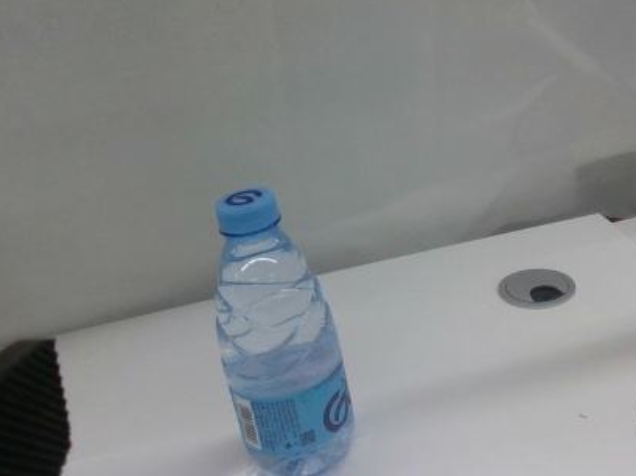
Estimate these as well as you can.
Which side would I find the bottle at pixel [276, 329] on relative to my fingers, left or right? left
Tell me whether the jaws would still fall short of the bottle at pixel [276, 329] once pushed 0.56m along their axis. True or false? false
